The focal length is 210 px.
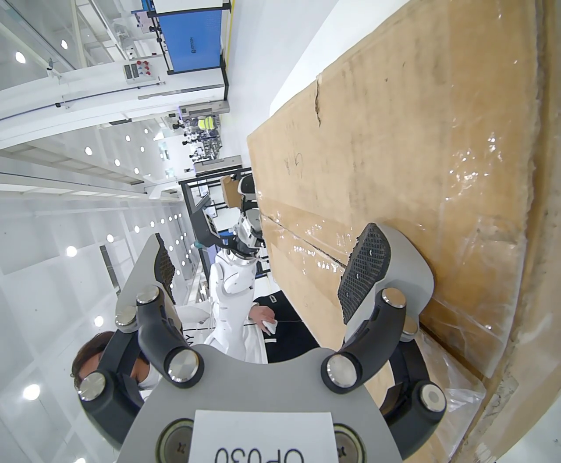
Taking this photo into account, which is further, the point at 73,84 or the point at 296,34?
the point at 73,84

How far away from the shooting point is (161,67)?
3.621 m

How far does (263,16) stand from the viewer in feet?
6.297

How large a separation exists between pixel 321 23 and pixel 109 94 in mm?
3814

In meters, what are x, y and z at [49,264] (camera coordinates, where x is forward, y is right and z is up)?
(3.590, -3.893, -0.763)

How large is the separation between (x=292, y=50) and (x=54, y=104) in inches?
153.89

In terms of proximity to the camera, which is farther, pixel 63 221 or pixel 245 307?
pixel 63 221

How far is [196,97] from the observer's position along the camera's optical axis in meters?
4.089

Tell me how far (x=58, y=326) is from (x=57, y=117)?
138.77 inches

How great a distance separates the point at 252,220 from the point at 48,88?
4.747 meters

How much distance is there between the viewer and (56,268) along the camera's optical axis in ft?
12.123

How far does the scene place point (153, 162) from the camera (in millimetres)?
5898

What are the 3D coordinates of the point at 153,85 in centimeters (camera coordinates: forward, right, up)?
(365.1, -202.7, 242.1)

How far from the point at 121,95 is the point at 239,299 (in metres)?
4.495

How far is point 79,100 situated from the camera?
324.6 cm

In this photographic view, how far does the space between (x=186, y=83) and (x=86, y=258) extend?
408.7 centimetres

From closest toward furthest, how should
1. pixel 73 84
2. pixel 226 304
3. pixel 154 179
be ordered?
pixel 226 304, pixel 73 84, pixel 154 179

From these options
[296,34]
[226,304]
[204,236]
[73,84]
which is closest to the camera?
[204,236]

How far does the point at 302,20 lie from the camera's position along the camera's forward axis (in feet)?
4.595

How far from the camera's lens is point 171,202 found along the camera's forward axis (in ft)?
21.530

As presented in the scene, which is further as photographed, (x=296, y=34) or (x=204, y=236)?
(x=296, y=34)

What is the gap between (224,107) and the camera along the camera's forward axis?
4495 mm

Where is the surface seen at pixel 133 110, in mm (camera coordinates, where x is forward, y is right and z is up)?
(3794, -2469, 2046)
